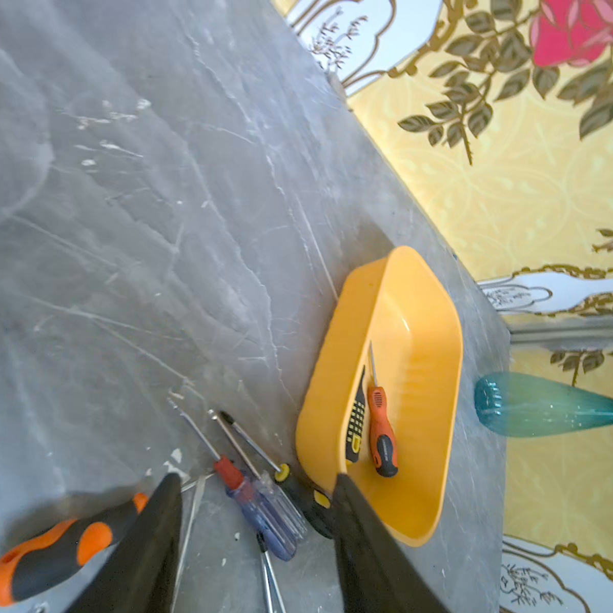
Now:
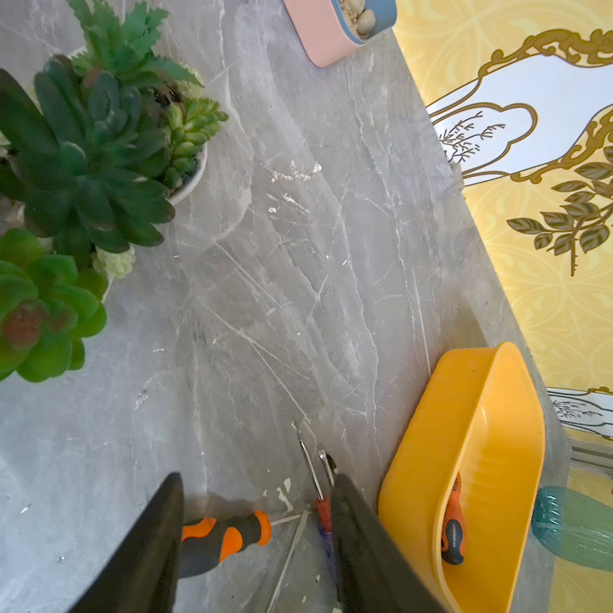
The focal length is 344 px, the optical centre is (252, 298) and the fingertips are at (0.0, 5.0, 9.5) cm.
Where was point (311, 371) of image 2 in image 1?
[184, 331]
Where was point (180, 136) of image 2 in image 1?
out of view
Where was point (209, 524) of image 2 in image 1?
[60, 529]
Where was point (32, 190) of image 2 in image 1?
out of view
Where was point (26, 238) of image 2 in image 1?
out of view
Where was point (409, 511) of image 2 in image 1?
[320, 440]
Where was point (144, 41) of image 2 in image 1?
out of view
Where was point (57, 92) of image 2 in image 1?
out of view
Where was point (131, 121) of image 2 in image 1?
out of view
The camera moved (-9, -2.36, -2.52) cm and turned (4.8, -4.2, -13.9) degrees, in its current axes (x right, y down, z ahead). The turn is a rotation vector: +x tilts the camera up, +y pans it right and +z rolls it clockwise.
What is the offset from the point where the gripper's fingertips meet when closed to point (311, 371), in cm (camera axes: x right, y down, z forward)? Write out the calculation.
Match in image 1: (184, 331)
Lens distortion: small
Without the rotation = (184, 331) rotated by (-4.8, 4.2, 13.9) degrees = (200, 345)
Disparity in x = 200 - 311 = -111 px
Pixels from centre = 200 - 252 = -52 px
Depth = (focal length * move right - pixels from centre * move ahead) / disparity = (344 * (-9) - (-52) * (-2.52)) / (-111) = (-3096 - 131.04) / (-111) = -3227.04 / (-111) = 29.1 cm
Right of the camera ~ 5.0 cm
Down from the camera ~ 5.8 cm
Offset = (right, down, depth) - fingertips = (5.0, 5.8, 29.1) - (0.0, 5.0, 9.5) = (5.0, 0.8, 19.6) cm
Between the fingers? no
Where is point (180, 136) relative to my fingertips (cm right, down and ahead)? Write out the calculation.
Match in image 1: out of view, so can't triangulate
Estimated depth ~ 16.9 cm
Right of the camera ~ -3.6 cm
Down from the camera ~ -7.5 cm
Offset = (right, down, depth) - fingertips = (-3.6, -7.5, 16.9) - (0.0, 5.0, 9.5) = (-3.6, -12.5, 7.4) cm
Between the fingers? no
